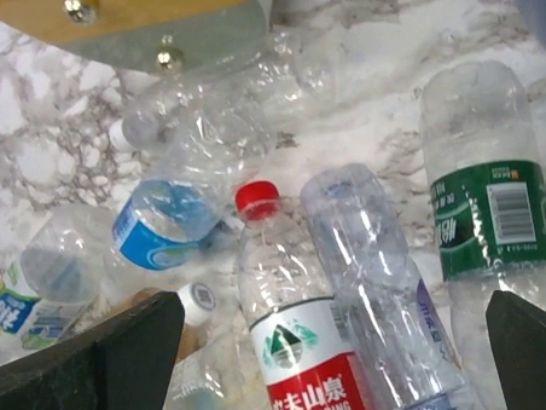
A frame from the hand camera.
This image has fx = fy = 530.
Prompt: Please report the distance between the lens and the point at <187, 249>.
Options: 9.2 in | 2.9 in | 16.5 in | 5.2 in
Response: 16.5 in

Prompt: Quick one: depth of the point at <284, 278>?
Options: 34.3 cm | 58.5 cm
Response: 34.3 cm

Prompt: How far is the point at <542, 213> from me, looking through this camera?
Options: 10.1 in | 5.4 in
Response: 10.1 in

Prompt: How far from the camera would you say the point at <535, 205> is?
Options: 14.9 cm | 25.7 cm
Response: 25.7 cm

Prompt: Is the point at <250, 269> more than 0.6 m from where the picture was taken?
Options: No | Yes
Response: No

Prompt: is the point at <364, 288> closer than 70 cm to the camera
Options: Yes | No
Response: Yes

